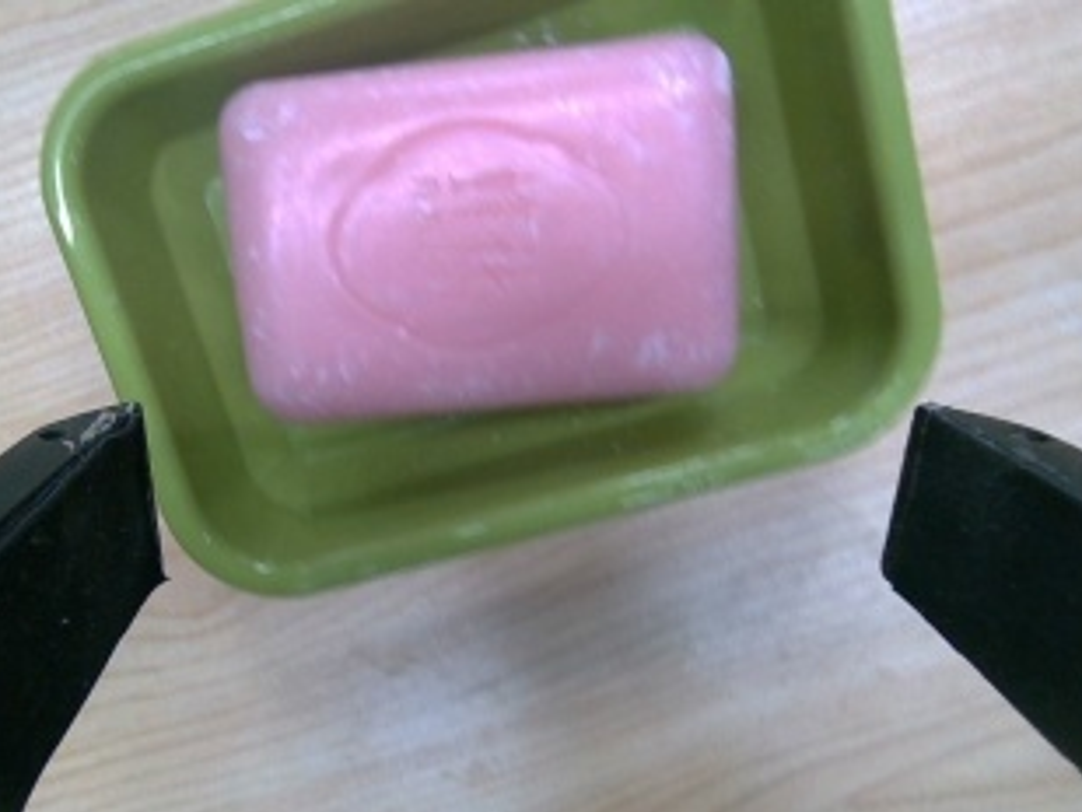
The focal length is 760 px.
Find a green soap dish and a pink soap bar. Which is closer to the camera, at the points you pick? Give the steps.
Green soap dish: at (309, 509), depth: about 14.1 cm
Pink soap bar: at (484, 253), depth: about 10.8 cm
Comparison: 10.8 < 14.1
Closer to the camera: pink soap bar
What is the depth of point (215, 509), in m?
0.130
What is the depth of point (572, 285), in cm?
10.8
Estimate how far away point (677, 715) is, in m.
0.171
